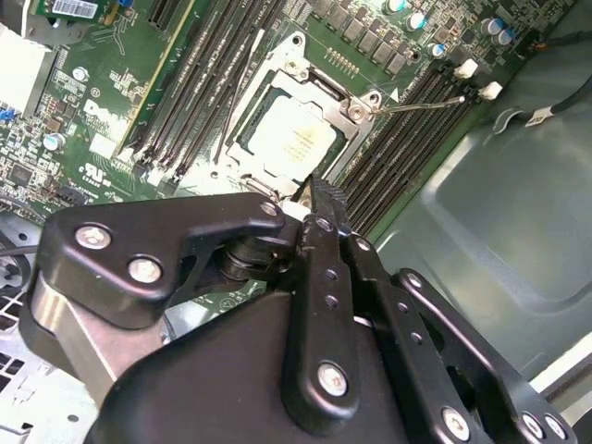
Of the cpu located at (293, 141) and the point at (235, 240), nearest the camera position is the point at (235, 240).
Measured from the camera, the point at (322, 43) is 209 millimeters away.
The point at (444, 104) is more remote from the camera than the point at (125, 320) by 153 millimeters.
